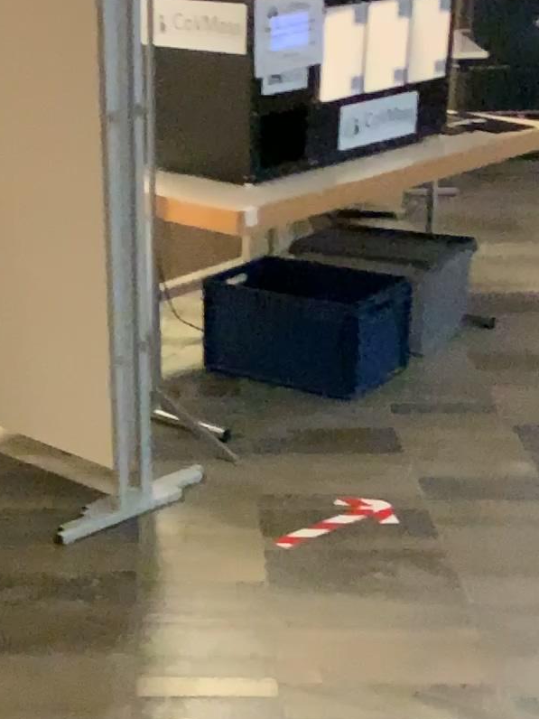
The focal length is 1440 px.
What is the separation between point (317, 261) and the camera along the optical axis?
497cm

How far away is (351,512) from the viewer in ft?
12.4

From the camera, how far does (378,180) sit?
14.9 ft

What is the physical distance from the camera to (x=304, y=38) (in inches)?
169

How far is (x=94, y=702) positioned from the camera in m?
2.90

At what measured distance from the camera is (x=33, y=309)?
378 centimetres

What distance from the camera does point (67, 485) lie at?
394 centimetres

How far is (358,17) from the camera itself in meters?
4.56

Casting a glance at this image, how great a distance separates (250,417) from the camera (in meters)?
4.43
